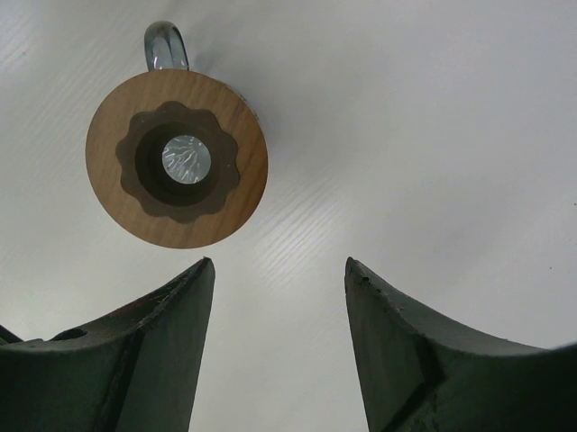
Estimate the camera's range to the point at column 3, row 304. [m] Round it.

0.32 m

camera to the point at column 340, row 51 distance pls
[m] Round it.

0.28 m

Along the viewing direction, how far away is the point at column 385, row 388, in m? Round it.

0.09 m

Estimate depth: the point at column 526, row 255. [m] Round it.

0.35 m

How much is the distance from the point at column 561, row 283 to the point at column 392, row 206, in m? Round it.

0.21 m

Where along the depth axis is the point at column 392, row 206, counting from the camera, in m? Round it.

0.32 m

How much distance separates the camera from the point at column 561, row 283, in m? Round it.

0.36 m

